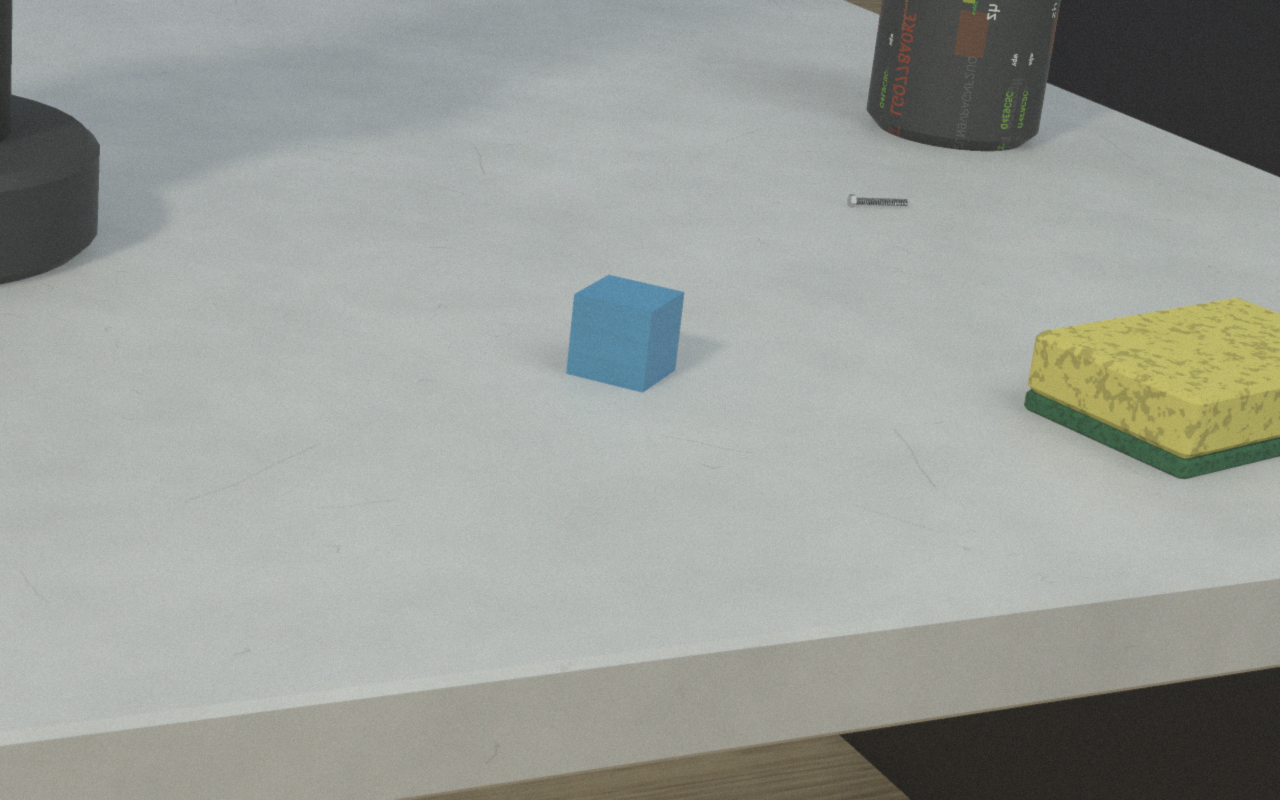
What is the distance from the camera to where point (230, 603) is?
530mm

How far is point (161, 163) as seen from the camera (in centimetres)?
87.1

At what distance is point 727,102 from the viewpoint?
1069mm

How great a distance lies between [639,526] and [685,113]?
1.546 feet

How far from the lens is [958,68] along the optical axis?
1.012 m

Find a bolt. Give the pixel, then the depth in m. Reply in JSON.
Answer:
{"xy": [875, 201], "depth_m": 0.919}

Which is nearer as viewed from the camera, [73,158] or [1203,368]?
[1203,368]

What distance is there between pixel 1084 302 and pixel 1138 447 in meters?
0.157

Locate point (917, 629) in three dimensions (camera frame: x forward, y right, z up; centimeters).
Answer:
(56.3, 6.7, -5.5)

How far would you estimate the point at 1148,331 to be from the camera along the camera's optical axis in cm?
71.6

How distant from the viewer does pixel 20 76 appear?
0.974 metres

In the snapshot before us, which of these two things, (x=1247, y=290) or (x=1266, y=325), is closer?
(x=1266, y=325)

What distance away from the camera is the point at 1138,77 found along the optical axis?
1.597m

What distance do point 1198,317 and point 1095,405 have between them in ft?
0.223

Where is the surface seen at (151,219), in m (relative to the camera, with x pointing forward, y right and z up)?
(0.802, -0.167, 0.062)

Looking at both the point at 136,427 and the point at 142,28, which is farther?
the point at 142,28

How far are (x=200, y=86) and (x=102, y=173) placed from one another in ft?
0.492

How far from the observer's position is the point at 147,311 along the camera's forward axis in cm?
71.2
